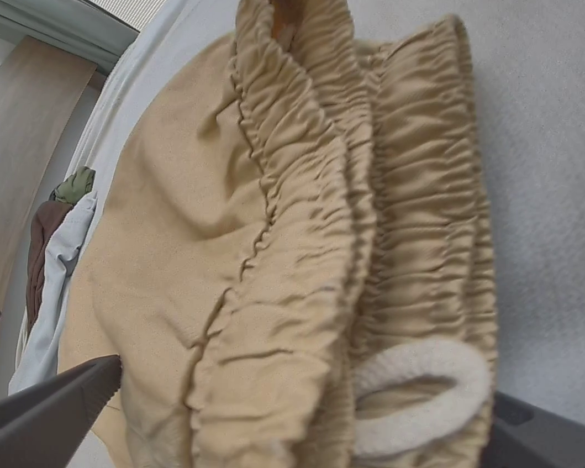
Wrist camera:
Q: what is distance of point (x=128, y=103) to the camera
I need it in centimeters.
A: 44.0 cm.
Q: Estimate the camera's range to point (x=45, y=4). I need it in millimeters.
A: 662 mm.
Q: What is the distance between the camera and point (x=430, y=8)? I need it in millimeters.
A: 92 mm.
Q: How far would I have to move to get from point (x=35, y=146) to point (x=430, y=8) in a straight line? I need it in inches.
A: 48.9 in.
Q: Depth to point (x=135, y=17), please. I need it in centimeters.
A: 92.9 cm.
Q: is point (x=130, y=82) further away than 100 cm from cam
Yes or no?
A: No.
